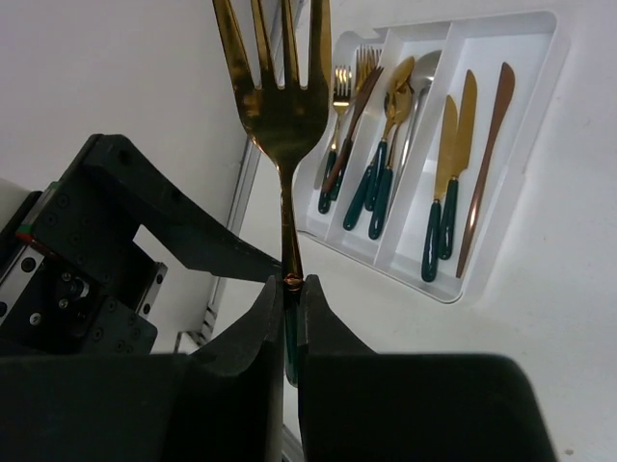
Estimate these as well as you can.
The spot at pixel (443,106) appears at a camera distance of 40 cm.
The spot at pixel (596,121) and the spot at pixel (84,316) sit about 39 cm from each other.
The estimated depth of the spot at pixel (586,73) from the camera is 32 cm.
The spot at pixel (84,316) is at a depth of 18 cm.
